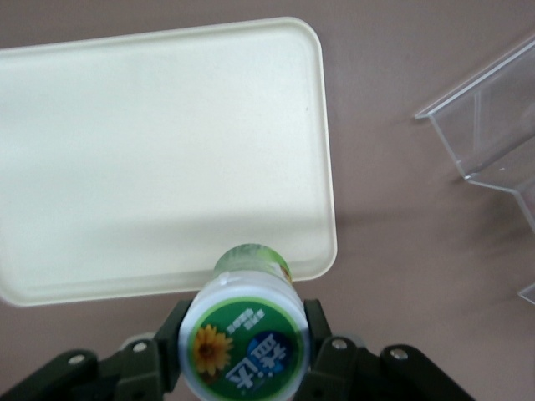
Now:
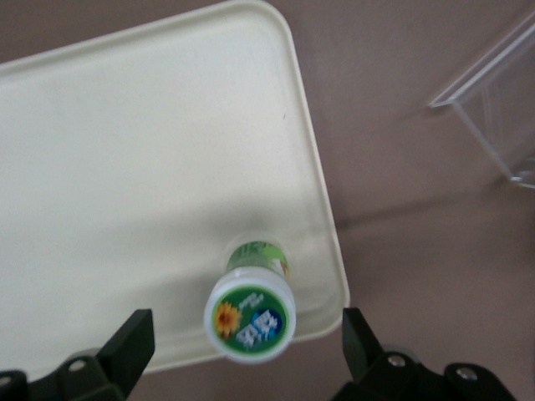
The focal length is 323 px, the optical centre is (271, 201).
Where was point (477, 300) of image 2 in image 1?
[431, 268]
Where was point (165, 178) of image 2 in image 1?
[210, 143]
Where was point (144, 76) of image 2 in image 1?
[206, 63]
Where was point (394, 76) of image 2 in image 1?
[392, 91]
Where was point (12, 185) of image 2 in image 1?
[89, 132]
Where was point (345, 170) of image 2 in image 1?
[346, 155]
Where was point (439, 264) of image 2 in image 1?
[406, 237]
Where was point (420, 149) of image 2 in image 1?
[403, 147]
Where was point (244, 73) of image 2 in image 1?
[282, 73]
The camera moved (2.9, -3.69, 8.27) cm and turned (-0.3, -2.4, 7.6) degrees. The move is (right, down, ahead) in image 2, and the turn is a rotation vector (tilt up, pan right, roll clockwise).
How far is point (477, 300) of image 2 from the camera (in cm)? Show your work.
In image 1: (431, 268)
Lens distortion: small
With the camera's turn undone = (431, 268) rotated by (0.3, 2.4, -7.6) degrees = (456, 245)
Shift in y = 245 - 300 = -55 px
Pixels from centre = 245 - 201 = 44 px
Depth = (focal length * move down - pixels from centre * move ahead) / shift = (323 * (-3.69) - 44 * 8.27) / (-55) = (-1191.87 - 363.88) / (-55) = -1555.75 / (-55) = 28.3 cm
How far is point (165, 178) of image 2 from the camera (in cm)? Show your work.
In image 1: (210, 143)
Lens distortion: small
With the camera's turn undone = (210, 143) rotated by (0.3, 2.4, -7.6) degrees = (217, 149)
Shift in x = 217 - 165 = 52 px
Pixels from centre = 217 - 271 = -54 px
Depth = (focal length * move right - pixels from centre * move ahead) / shift = (323 * 2.9 - (-54) * 8.27) / 52 = (936.7 - (-446.58)) / 52 = 1383.28 / 52 = 26.6 cm
